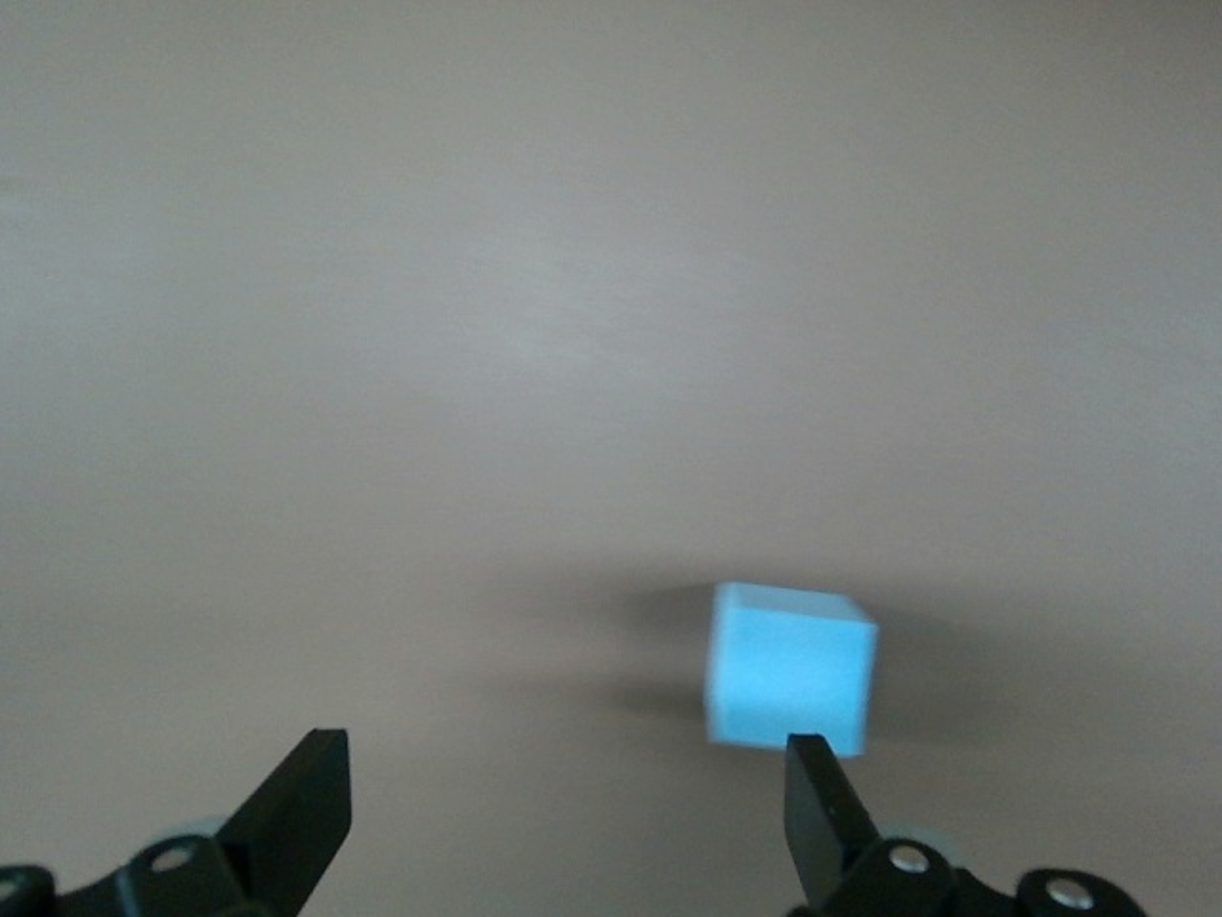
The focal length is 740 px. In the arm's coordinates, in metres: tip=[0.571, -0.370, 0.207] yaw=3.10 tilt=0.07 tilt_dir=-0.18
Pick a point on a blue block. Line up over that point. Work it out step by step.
Blue block: at (791, 663)
Spot straight below the gripper: (624, 558)
Gap right in the picture ~ 0.074 m
Gap up in the picture ~ -0.035 m
Picture right, in the arm's axes = (cos(yaw), sin(yaw)) = (cos(3.10), sin(3.10)) = (-0.999, 0.042)
Picture up, in the arm's axes = (-sin(yaw), cos(yaw)) = (-0.042, -0.999)
Move = gap right * picture right + gap up * picture up = 0.074 * (-0.999, 0.042) + (-0.035) * (-0.042, -0.999) = (-0.072, 0.038) m
New position = tip + move = (0.571, -0.370) + (-0.072, 0.038) = (0.499, -0.332) m
Length of the move = sqrt((-0.072)**2 + 0.038**2) = 0.081 m
Lined up to begin with (within 0.02 m)? 0.081 >= 0.02, so no
